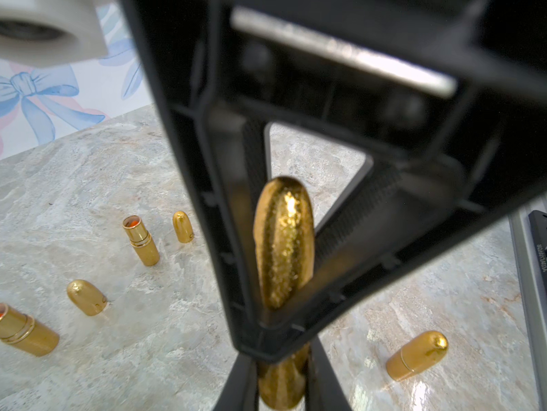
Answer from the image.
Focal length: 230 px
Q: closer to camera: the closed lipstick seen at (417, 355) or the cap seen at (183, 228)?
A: the closed lipstick
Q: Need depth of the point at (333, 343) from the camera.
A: 216 mm
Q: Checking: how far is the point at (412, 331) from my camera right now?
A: 227 mm
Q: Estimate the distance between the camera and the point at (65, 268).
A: 259 mm
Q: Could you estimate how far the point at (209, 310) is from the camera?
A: 233 mm
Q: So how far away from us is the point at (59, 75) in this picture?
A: 411 mm
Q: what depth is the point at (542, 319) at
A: 242 mm
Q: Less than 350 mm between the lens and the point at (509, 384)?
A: yes
